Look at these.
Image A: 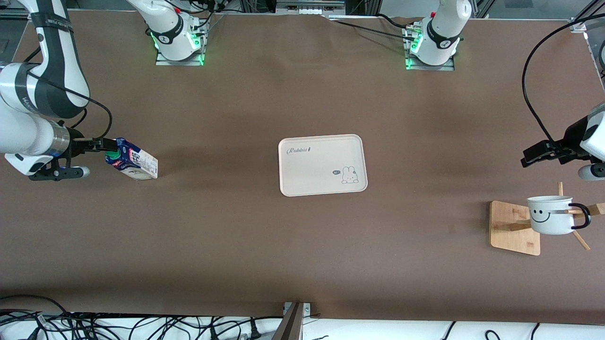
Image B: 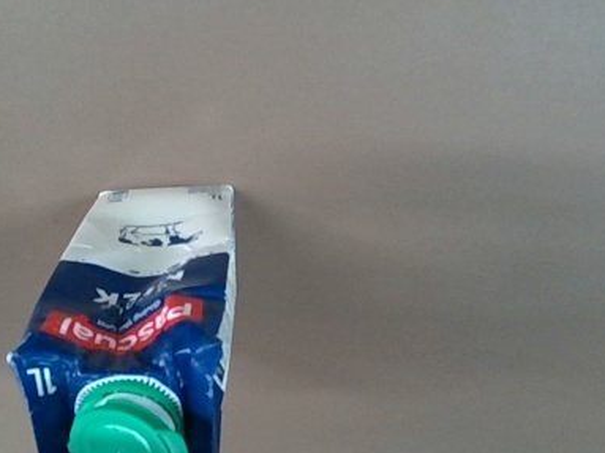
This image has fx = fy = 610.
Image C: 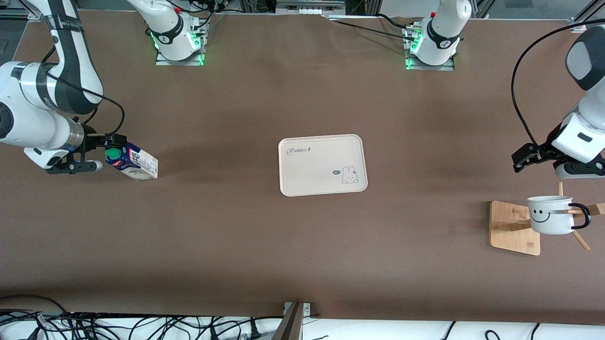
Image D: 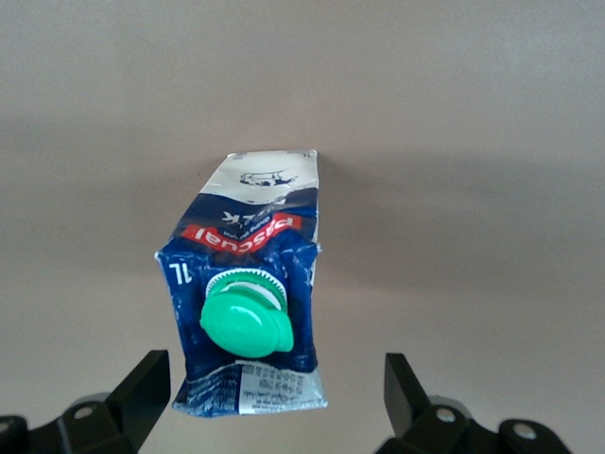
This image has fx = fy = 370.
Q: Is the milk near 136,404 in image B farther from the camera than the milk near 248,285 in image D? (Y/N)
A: Y
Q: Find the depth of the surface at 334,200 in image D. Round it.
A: ~32 cm
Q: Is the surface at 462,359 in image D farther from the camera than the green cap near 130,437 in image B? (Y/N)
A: Y
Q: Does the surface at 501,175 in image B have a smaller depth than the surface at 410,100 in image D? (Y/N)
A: N
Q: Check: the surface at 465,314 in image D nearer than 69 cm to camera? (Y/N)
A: Y
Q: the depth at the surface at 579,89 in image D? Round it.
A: ~28 cm
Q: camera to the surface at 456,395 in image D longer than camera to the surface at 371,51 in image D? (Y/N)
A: Y
